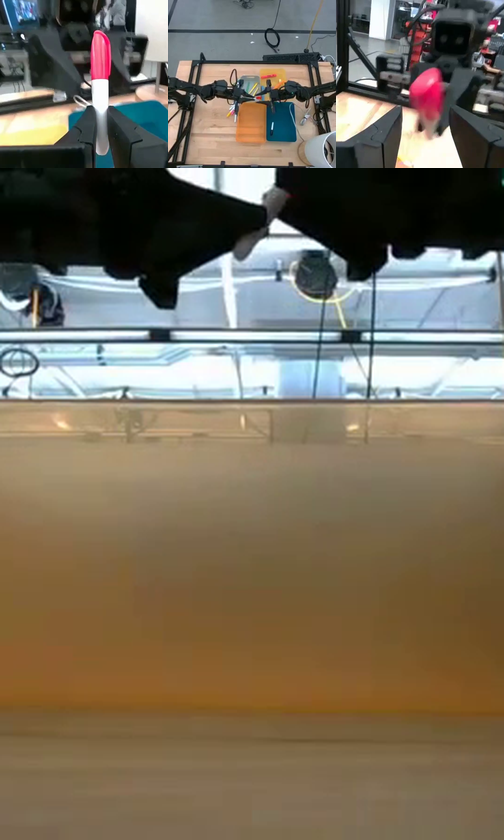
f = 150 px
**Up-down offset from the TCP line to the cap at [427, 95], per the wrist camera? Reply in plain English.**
Moving 0.020 m up aligns it.

